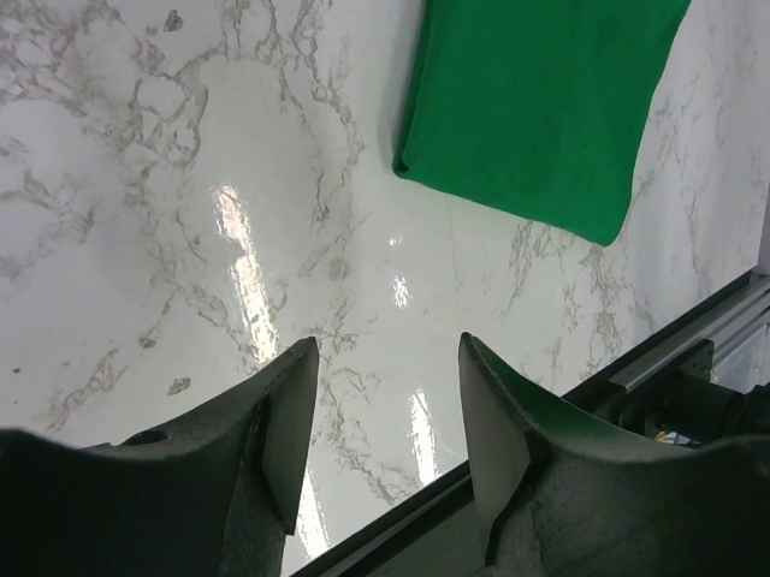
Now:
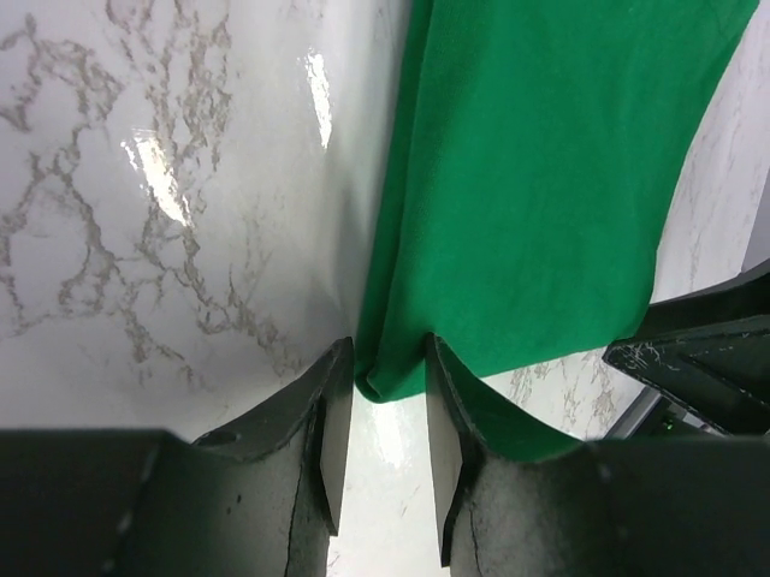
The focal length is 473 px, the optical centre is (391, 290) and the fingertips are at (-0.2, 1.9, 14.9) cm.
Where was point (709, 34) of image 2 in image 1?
[654, 1]
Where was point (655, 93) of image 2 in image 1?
[613, 35]
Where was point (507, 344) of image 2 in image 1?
[497, 170]
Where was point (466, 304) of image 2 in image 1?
[467, 125]
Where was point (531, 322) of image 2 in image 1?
[517, 165]
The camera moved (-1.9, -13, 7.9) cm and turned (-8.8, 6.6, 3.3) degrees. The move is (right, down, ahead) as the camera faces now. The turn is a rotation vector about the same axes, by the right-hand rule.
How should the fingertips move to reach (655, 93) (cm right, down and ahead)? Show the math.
In image 1: (613, 35)
Lens distortion: small
With the camera's turn undone = (613, 35) rotated by (8.8, -6.6, -3.3) degrees = (551, -65)
Disparity in y = -65 - 93 = -158 px
Pixels from centre = -65 - 290 = -355 px
Depth = (focal length × move down - pixels from centre × move ahead) / disparity = (473 × (-13) - (-355) × 7.9) / (-158) = (-6149 - (-2804.5)) / (-158) = -3344.5 / (-158) = 21.2 cm
Right of the camera ≈ 12.0 cm
Down from the camera ≈ -9.0 cm
Offset = (right, down, depth) - fingertips = (12.0, -9.0, 21.2) - (-0.2, 1.9, 14.9) = (12.2, -10.9, 6.3) cm
Would the fingertips close on that exact spot? no
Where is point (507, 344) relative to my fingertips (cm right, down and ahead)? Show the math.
In image 1: (497, 170)
Lens distortion: small
With the camera's turn undone = (497, 170) rotated by (8.8, -6.6, -3.3) degrees = (436, 87)
Disparity in y = 87 - 344 = -257 px
Pixels from centre = 87 - 290 = -203 px
Depth = (focal length × move down - pixels from centre × move ahead) / disparity = (473 × (-13) - (-203) × 7.9) / (-257) = (-6149 - (-1603.7)) / (-257) = -4545.3 / (-257) = 17.7 cm
Right of the camera = (x - centre x) × depth / focal length = (507 - 391) × 17.7 / 473 = 4.3 cm
Down from the camera = (y - centre y) × depth / focal length = (344 - 290) × 17.7 / 473 = 2.0 cm
Offset = (right, down, depth) - fingertips = (4.3, 2.0, 17.7) - (-0.2, 1.9, 14.9) = (4.5, 0.1, 2.8) cm
Would the fingertips close on that exact spot? no
